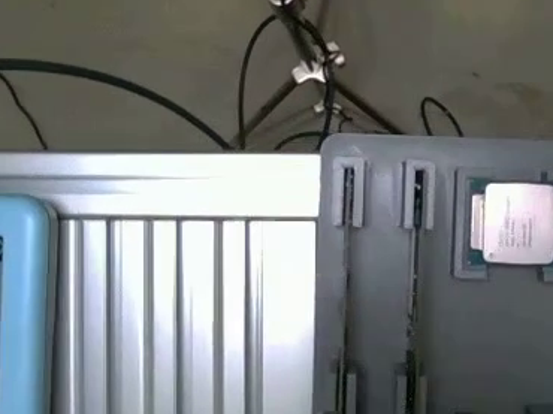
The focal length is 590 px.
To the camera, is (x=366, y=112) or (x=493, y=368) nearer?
(x=493, y=368)

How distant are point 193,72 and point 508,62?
0.63 metres

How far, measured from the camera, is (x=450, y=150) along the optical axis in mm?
310

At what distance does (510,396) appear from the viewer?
30.7cm

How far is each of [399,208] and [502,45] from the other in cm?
96.1

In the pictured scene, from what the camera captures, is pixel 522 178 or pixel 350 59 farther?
pixel 350 59

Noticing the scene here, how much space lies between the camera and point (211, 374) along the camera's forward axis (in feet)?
1.11

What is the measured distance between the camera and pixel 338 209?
300mm

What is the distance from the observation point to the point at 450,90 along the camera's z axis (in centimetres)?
114.4

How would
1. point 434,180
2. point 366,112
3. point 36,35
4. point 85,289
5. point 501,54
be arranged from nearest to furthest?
1. point 434,180
2. point 85,289
3. point 366,112
4. point 501,54
5. point 36,35

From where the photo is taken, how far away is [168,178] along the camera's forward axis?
1.120ft

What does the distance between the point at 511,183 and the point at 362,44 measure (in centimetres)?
92.9

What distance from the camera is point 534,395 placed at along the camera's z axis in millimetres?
305

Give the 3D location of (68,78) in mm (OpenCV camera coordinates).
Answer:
(-418, -261, 1251)

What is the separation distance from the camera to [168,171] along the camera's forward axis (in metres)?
0.34

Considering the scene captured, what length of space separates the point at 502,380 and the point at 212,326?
0.538ft

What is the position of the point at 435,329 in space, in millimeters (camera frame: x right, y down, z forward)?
(87, 67, 312)

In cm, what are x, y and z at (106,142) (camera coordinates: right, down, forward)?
(-33.7, -13.0, 123.6)

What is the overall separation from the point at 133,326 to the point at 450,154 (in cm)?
20.2

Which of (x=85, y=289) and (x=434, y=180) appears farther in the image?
(x=85, y=289)

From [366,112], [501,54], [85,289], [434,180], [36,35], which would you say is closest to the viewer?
[434,180]

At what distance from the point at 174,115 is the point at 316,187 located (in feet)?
3.08

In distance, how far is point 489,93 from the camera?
1.13 meters
